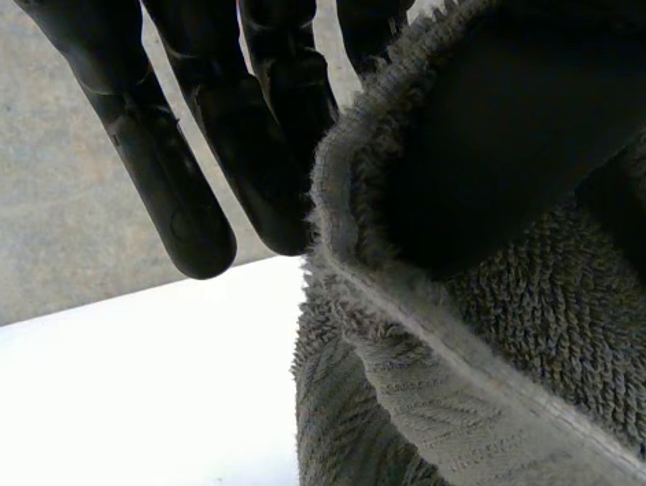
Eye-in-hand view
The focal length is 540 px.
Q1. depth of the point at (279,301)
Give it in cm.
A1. Roughly 54.6 cm.

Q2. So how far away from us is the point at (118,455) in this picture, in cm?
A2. Roughly 36.3 cm.

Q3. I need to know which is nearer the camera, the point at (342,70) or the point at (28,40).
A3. The point at (28,40).

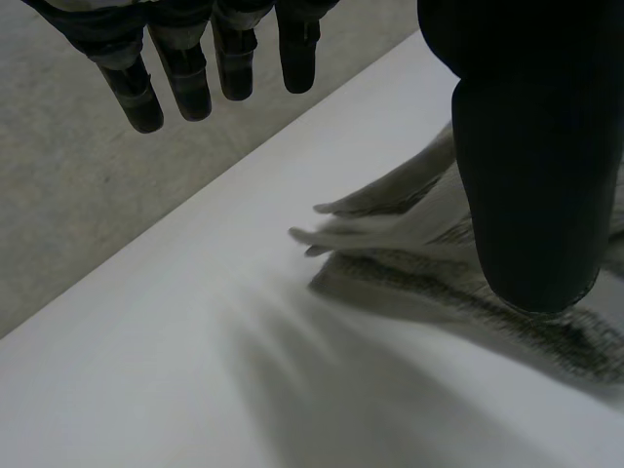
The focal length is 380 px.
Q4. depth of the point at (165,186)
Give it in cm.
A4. Roughly 64.4 cm.

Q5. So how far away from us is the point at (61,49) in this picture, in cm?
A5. Roughly 52.9 cm.

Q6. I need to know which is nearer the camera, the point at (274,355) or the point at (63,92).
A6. The point at (274,355).

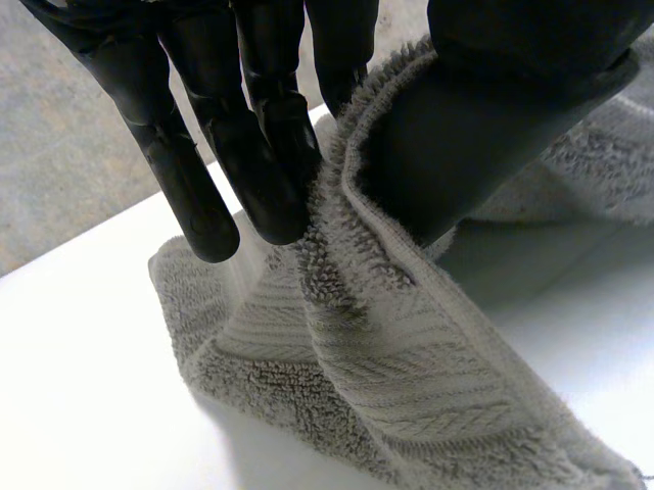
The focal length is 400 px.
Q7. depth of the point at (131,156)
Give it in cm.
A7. Roughly 58.4 cm.

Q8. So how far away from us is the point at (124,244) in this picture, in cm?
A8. Roughly 50.4 cm.

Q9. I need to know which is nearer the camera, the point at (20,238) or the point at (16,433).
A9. The point at (16,433).

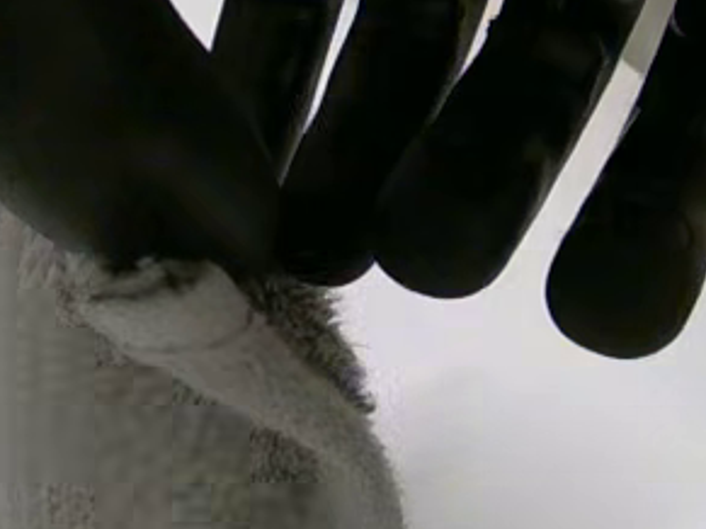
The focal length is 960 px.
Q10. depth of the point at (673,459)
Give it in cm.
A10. Roughly 37.4 cm.

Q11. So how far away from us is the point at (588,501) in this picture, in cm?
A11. Roughly 33.7 cm.

